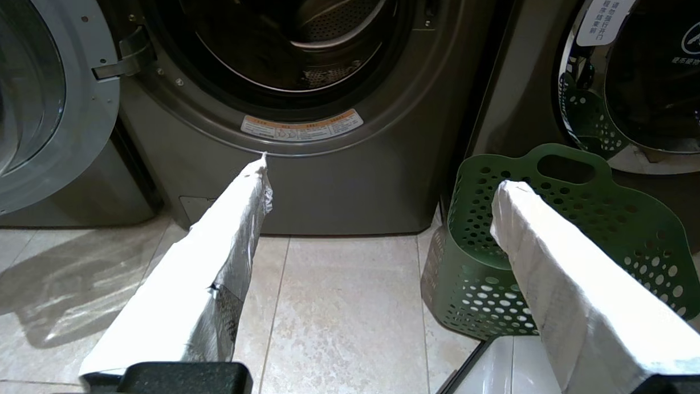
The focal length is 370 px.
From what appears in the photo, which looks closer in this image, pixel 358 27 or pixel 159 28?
pixel 159 28

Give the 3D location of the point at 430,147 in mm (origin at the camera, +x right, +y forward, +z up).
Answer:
(163, 767, 101)

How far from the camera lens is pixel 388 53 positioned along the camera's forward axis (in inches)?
25.84

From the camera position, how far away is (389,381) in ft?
2.455

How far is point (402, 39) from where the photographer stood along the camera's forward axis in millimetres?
640

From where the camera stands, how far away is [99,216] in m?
0.952

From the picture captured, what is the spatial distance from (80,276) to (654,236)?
1242mm

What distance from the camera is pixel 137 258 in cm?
93.8

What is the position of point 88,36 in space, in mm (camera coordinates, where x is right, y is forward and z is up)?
(-374, 532, 230)

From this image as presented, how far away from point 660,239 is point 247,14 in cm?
106.9

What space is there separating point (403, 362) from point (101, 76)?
757mm

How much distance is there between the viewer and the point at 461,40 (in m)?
0.607

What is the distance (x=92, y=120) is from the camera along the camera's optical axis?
600 millimetres

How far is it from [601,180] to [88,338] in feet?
3.605

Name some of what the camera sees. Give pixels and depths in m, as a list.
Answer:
- basket (591, 210): 0.743 m
- open machine (303, 131): 0.761 m

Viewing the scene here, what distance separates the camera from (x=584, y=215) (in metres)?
0.754

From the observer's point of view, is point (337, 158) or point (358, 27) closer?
point (337, 158)
